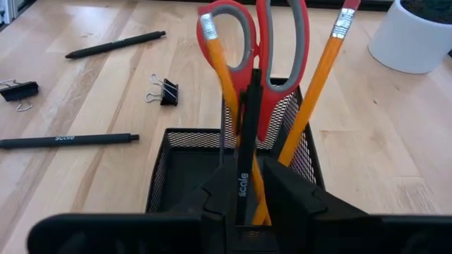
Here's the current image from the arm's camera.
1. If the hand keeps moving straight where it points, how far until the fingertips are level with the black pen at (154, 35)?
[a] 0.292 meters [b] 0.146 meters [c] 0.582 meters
a
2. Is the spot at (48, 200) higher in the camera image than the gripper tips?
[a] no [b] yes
a
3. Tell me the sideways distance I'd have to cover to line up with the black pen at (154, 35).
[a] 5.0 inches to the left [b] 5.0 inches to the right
a
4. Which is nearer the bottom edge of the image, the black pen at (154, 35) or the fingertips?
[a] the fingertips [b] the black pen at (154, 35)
a
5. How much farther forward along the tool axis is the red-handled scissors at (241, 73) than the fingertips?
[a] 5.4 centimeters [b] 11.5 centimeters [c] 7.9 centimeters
a
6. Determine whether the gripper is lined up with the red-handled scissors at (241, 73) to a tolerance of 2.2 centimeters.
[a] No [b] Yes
a
